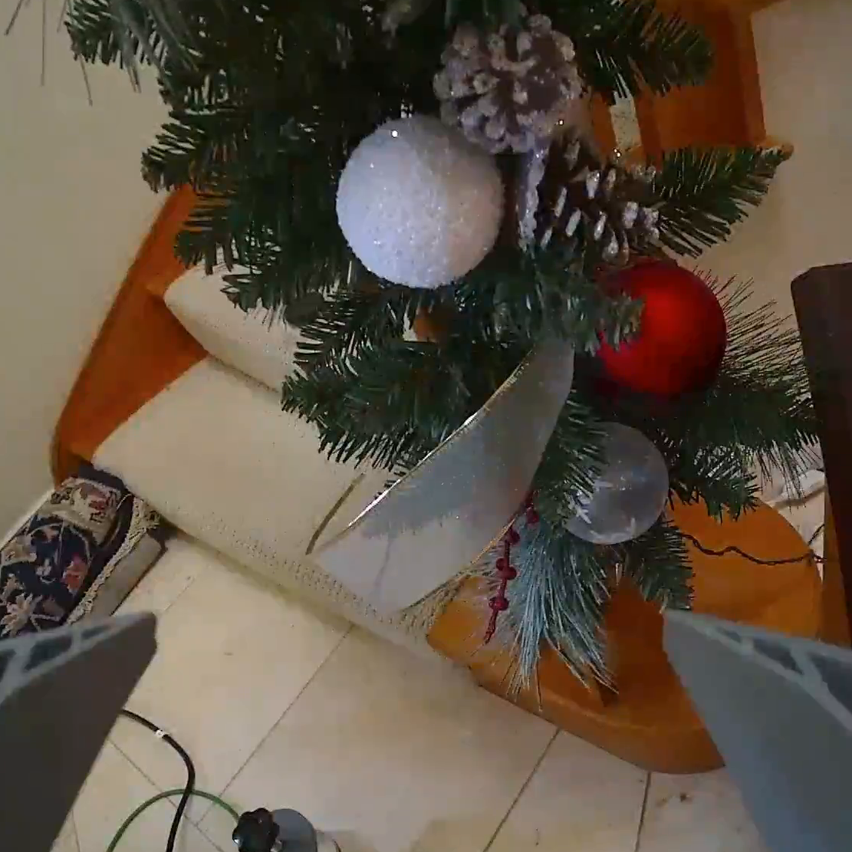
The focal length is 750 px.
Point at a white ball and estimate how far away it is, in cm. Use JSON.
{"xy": [419, 205], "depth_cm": 28.0}
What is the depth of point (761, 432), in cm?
41.5
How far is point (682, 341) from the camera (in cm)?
36.0
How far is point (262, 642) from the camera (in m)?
1.305
